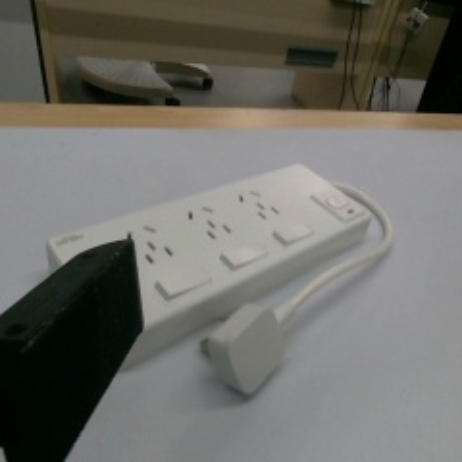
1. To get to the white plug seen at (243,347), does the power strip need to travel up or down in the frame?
down
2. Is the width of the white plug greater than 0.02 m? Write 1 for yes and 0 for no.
1
